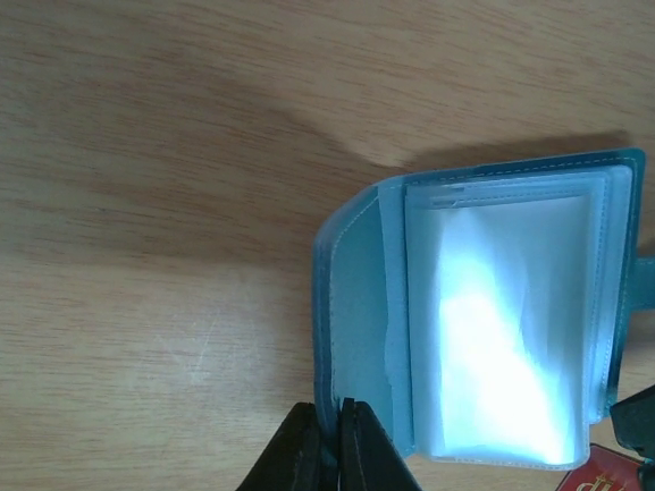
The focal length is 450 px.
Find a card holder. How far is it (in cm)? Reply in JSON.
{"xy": [479, 289], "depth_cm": 13.8}
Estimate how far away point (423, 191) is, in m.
0.13
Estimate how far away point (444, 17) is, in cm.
12.7
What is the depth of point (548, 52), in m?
0.14
